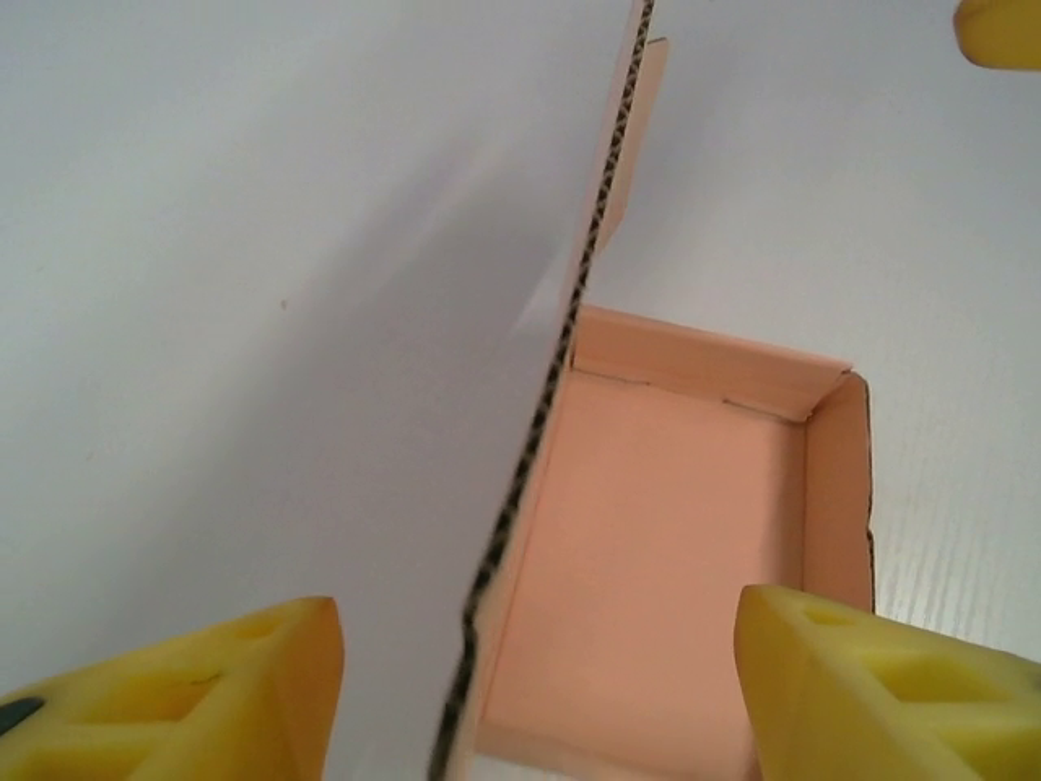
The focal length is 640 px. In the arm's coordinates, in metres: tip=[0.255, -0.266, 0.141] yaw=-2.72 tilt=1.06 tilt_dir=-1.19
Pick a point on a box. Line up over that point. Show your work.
Box: at (703, 467)
Where the gripper would land: (497, 731)
Gap right in the image ≈ 0.079 m
Gap up in the image ≈ 0.094 m
Image right, in the arm's axes = (cos(yaw), sin(yaw)) = (cos(-2.72), sin(-2.72)) = (-0.912, -0.409)
Image up, in the arm's axes = (-sin(yaw), cos(yaw)) = (0.409, -0.912)
Move = gap right * image right + gap up * image up = 0.079 * (-0.912, -0.409) + 0.094 * (0.409, -0.912) = (-0.034, -0.118) m
New position = tip + move = (0.255, -0.266) + (-0.034, -0.118) = (0.221, -0.384) m
Length of the move = sqrt((-0.034)^2 + (-0.118)^2) = 0.123 m
Lined up before the move (within 0.02 m)? 0.123 >= 0.02, so no
